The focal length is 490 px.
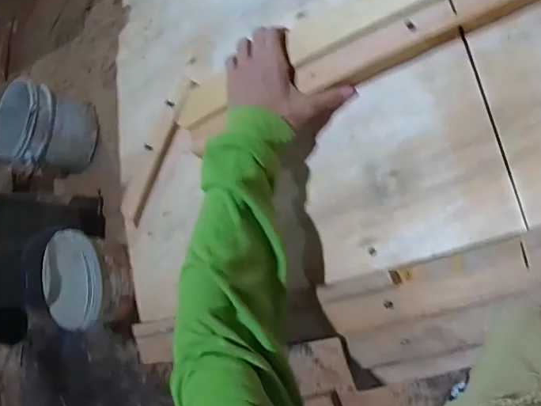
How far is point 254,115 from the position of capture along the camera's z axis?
48.6 cm

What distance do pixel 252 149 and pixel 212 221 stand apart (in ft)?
0.28

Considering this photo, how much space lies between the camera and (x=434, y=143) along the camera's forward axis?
471 mm

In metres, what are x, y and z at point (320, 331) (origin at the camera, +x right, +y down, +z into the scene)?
(0.048, 0.137, 0.511)

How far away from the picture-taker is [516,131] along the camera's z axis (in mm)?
431

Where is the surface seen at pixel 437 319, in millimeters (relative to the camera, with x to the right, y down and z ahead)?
(155, 115, 444)

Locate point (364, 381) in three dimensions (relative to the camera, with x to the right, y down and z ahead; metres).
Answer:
(0.091, 0.195, 0.501)

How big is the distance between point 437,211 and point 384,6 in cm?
24.4

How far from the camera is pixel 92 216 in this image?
1812mm

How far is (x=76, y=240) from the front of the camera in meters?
1.35

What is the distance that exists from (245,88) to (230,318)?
0.25 m

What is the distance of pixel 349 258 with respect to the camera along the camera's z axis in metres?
0.51

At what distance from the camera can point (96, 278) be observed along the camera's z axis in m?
1.35

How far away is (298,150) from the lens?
54.9 centimetres

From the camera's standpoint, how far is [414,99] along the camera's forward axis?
1.597ft

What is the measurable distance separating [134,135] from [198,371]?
0.40m
